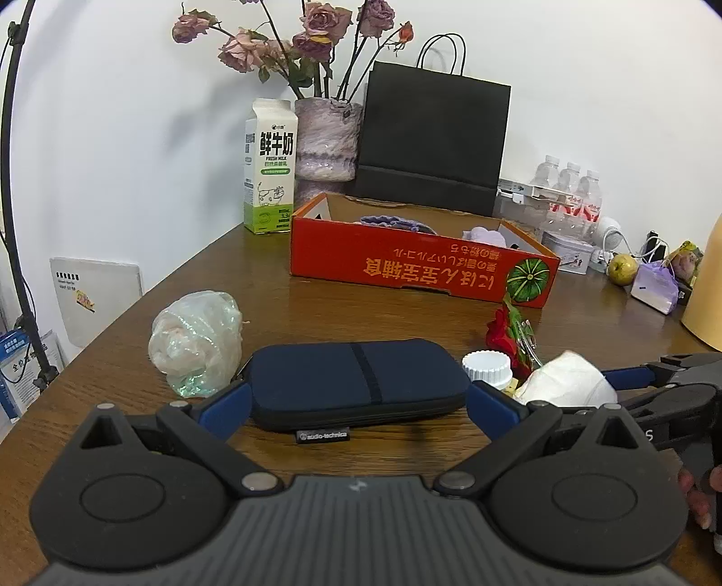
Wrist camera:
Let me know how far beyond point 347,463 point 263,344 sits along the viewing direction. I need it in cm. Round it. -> 10
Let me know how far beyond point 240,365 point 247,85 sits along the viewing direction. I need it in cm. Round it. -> 35
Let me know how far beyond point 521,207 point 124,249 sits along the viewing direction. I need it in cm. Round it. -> 17
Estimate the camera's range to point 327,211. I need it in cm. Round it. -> 56
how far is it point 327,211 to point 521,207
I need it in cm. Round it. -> 36
